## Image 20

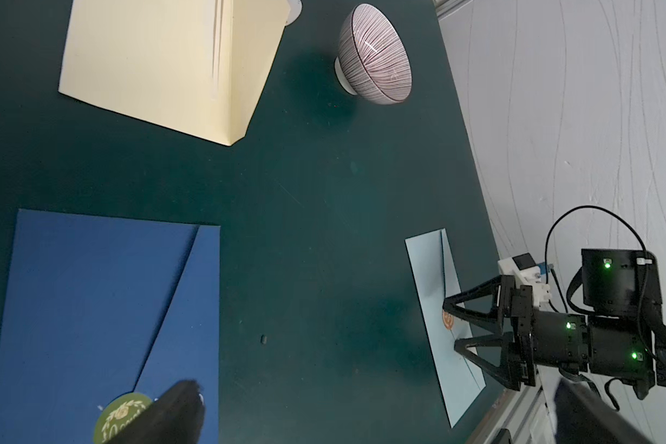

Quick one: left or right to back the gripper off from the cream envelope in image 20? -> Right
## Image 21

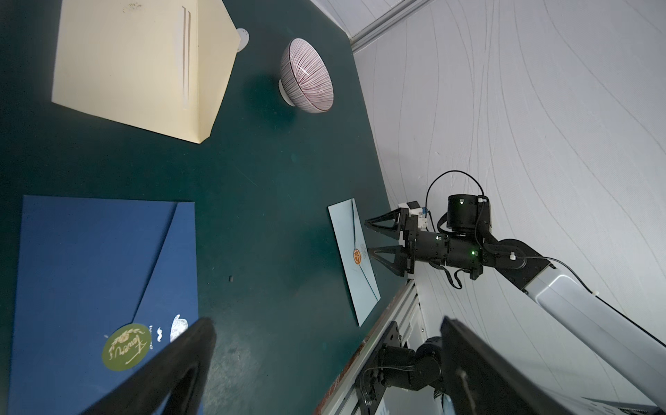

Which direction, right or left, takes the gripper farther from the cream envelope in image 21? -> Right
